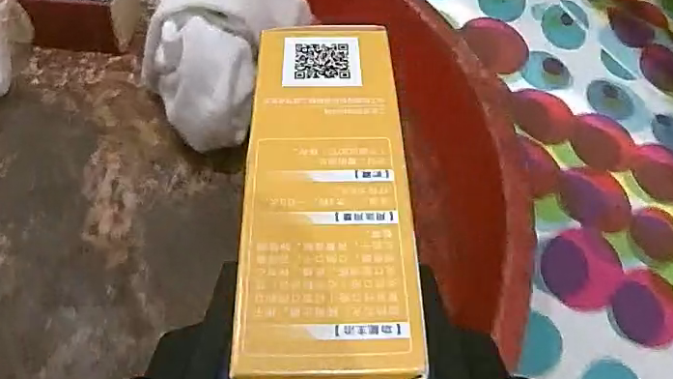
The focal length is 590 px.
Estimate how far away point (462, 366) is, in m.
0.09
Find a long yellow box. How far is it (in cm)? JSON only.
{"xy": [330, 365], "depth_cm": 8.3}
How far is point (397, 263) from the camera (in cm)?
9.5
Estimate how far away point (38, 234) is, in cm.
19.2
